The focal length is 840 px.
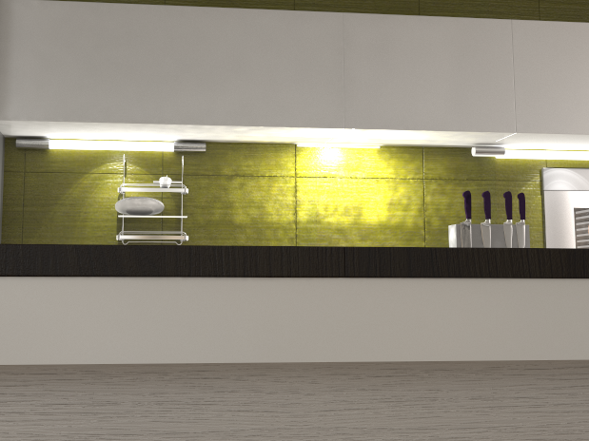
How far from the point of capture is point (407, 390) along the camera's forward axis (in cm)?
168

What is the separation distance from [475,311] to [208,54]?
1.75m

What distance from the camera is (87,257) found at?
4.53ft

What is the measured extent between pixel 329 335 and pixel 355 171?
197 cm

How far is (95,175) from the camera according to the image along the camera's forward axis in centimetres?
318

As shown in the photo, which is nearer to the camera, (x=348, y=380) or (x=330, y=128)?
(x=348, y=380)

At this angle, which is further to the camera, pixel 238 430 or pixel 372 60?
pixel 372 60

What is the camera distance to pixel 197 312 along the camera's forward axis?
1412mm

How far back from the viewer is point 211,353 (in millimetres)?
1412

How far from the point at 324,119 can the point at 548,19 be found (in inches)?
47.5

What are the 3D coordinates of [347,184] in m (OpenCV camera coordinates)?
(0.21, -0.14, 3.36)

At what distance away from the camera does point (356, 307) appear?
4.80 feet

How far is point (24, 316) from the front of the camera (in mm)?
1360

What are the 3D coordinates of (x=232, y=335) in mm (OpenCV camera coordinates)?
(-104, 192, 1420)

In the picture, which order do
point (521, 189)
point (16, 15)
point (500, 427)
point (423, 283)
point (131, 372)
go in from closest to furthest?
point (423, 283), point (131, 372), point (500, 427), point (16, 15), point (521, 189)

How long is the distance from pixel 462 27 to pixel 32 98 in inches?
62.2

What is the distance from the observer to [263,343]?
4.69 ft

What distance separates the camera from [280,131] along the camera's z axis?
307 cm

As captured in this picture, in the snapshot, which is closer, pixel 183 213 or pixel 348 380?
pixel 348 380

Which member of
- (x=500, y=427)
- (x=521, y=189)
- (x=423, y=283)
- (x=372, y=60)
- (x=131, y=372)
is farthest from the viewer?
(x=521, y=189)

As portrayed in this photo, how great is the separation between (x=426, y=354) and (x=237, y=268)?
36 centimetres

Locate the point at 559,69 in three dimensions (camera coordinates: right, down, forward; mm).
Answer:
(985, -565, 3197)

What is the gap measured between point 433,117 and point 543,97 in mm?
436
